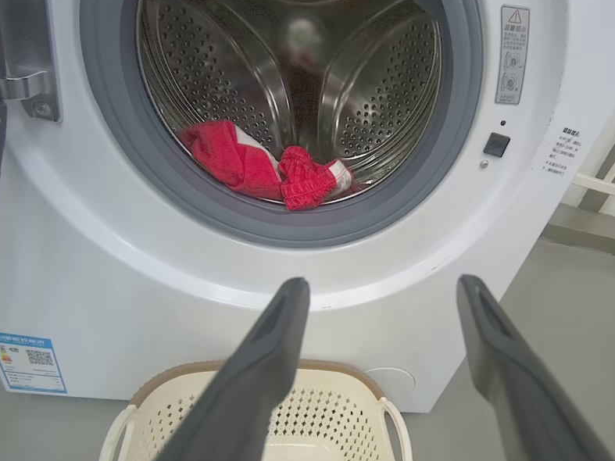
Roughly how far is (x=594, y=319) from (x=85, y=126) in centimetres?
118.2

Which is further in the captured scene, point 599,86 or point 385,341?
point 385,341

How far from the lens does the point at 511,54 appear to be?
0.319 m

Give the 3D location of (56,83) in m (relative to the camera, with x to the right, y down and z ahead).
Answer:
(-0.201, -0.119, 0.339)

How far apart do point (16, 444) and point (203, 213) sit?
0.388 meters

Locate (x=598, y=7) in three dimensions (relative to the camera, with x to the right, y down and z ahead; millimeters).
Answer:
(245, -192, 279)

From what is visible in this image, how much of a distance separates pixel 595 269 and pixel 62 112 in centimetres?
147.1

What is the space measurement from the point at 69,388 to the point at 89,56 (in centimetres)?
42.9

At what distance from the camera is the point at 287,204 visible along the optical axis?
471 mm

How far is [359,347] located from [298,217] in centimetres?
19.6

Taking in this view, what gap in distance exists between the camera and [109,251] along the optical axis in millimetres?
418

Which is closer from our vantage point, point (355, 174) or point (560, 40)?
point (560, 40)

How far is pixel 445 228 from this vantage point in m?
0.422

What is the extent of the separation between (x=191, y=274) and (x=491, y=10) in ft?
1.323

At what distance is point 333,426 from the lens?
1.796ft

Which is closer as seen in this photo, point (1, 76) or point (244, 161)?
point (1, 76)

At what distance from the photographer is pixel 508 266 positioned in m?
0.430

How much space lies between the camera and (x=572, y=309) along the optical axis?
3.130 feet

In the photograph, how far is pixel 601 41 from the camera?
29.3 cm

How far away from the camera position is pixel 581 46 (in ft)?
0.973

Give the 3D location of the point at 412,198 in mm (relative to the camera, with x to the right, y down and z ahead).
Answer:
(112, -33, 401)
